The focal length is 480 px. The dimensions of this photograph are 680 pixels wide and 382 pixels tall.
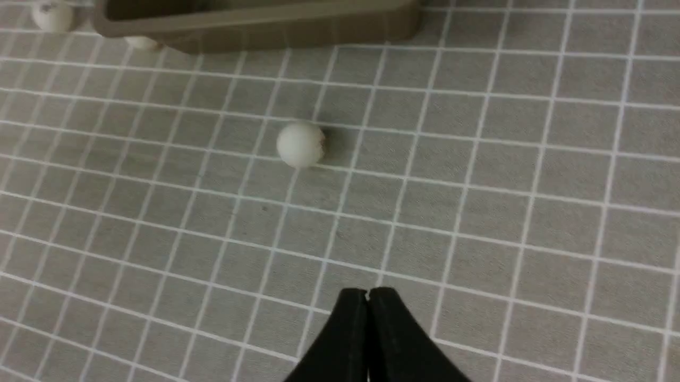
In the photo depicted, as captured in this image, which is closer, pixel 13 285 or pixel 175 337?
pixel 175 337

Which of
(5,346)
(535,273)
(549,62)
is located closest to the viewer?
(535,273)

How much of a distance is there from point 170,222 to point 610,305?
14.60 inches

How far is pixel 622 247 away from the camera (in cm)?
33.5

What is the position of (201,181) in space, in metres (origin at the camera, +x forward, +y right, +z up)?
(0.459, -0.142, 0.017)

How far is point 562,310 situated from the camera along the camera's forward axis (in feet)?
1.098

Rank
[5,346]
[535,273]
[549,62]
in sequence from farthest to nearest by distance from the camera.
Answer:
[5,346] > [549,62] > [535,273]

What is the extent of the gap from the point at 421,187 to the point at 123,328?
0.293 metres

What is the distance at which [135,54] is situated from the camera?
1.778ft

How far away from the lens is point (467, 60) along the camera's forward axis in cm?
41.5

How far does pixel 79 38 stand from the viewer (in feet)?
1.900

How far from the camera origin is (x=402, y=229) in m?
0.386

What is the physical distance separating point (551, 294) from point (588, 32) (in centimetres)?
21.3

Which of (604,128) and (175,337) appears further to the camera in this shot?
(175,337)

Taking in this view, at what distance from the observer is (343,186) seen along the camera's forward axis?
0.413 metres

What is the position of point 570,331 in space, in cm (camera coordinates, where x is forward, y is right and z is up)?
(32.9, 15.0, -9.0)

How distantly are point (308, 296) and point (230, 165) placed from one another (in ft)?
0.492

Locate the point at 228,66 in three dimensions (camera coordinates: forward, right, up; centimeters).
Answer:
(49.5, -12.4, 13.7)

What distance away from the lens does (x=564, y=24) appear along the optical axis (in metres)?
0.397

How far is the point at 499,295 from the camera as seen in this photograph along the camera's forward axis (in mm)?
350

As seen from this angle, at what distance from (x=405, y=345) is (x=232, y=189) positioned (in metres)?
0.380

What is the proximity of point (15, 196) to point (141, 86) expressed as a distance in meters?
0.183

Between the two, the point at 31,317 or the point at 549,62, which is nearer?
the point at 549,62
